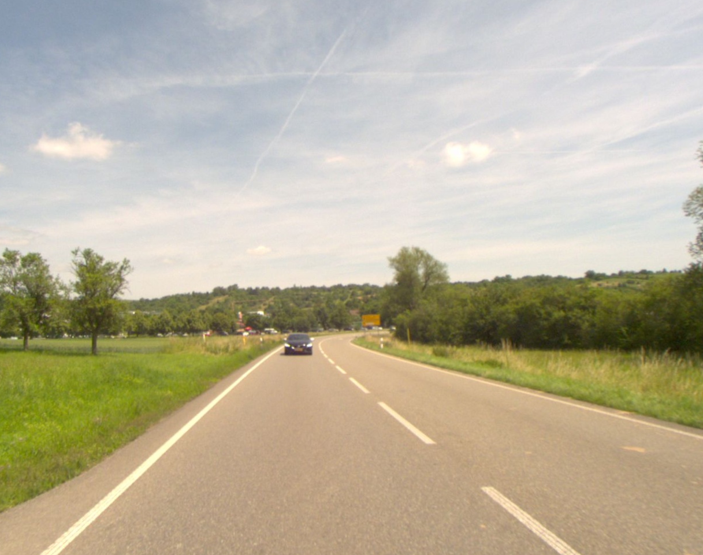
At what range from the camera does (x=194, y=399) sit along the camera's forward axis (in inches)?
490

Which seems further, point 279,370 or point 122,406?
point 279,370

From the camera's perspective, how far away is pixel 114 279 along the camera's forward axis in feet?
102

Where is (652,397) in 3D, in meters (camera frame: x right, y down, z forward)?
(6.50, 2.70, 12.18)

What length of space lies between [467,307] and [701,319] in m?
34.3

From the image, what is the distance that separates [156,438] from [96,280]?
2298 centimetres

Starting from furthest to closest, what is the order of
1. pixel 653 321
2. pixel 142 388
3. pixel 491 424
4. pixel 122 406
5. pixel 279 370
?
1. pixel 653 321
2. pixel 279 370
3. pixel 142 388
4. pixel 122 406
5. pixel 491 424

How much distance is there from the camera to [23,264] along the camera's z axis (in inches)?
1256

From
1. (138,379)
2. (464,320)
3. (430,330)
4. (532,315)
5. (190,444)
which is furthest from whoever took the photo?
(430,330)

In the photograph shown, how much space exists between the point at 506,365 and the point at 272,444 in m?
15.0

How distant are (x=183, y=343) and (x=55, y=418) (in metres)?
27.3

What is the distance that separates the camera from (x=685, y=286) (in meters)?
33.3

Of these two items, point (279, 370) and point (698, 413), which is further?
point (279, 370)

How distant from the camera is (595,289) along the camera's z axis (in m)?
49.5

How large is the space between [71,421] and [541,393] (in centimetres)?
1057

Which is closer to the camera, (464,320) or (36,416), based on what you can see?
(36,416)

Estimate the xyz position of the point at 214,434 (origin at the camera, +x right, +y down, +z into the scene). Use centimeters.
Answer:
(-229, 258, 822)

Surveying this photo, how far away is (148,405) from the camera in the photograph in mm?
10897

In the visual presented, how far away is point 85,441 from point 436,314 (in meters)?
64.7

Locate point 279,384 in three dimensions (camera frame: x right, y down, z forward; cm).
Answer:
(-231, 332, 1573)

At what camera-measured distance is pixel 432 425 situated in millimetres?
9082

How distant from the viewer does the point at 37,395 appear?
10.5 m

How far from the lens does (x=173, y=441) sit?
7680mm
